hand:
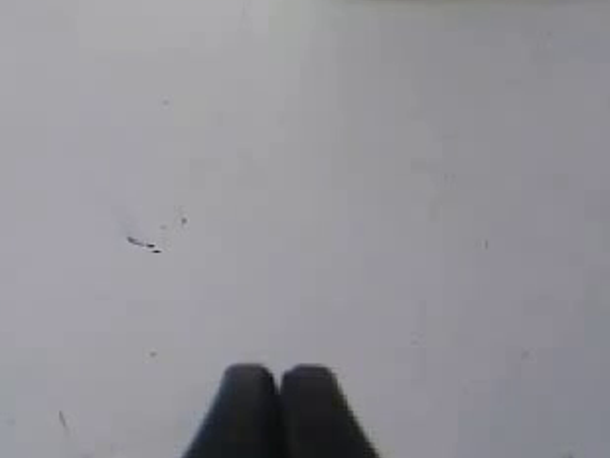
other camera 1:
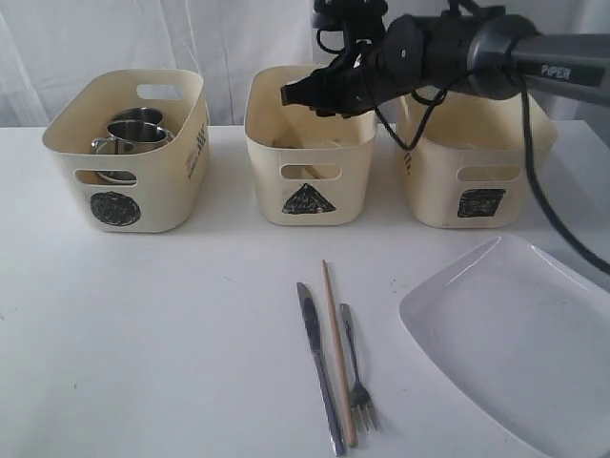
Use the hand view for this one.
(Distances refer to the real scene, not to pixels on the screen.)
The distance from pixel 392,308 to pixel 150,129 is 11.8 cm.
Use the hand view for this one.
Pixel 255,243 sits 30.2 cm from the camera.
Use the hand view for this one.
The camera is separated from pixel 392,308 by 28.2 cm.
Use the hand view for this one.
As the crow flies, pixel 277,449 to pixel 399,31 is 31.1 cm.
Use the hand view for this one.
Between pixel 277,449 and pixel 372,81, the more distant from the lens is pixel 372,81.
